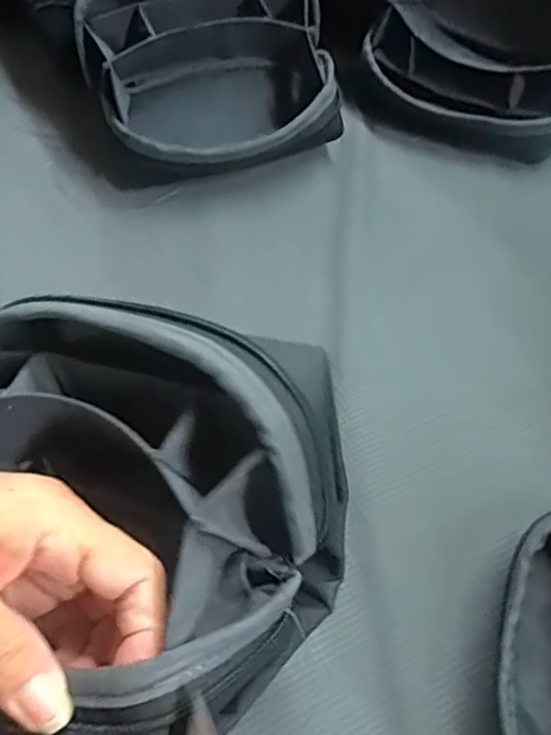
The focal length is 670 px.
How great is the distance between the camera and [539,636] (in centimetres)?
29.0

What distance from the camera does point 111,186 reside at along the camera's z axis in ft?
1.61

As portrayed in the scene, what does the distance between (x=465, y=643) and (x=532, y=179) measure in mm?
340

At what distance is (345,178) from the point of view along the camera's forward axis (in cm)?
50.0

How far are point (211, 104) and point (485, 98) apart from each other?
0.669ft

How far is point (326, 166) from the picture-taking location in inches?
19.79

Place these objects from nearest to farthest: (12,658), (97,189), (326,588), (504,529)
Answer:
(12,658) → (326,588) → (504,529) → (97,189)

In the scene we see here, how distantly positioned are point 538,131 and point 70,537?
0.44 m

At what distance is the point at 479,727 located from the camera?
29.2cm

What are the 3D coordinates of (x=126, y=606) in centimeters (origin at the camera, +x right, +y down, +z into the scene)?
(-4.5, 7.1, 19.7)

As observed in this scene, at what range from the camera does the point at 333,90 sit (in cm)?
47.5

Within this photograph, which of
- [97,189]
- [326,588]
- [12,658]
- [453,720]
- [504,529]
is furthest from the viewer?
[97,189]

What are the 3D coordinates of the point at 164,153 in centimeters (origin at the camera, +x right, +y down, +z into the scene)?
(-7.4, -14.2, 44.9)

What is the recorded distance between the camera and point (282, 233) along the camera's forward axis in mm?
459

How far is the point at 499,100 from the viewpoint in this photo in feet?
1.63

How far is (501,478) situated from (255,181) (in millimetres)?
270

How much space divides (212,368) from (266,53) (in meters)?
0.36

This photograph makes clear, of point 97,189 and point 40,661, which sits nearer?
point 40,661

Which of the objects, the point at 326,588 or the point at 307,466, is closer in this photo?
the point at 307,466

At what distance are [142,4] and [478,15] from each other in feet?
0.81

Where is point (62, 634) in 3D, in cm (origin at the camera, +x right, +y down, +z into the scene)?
(-7.4, 9.3, 23.0)

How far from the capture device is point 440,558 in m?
0.34

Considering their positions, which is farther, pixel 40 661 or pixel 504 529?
pixel 504 529
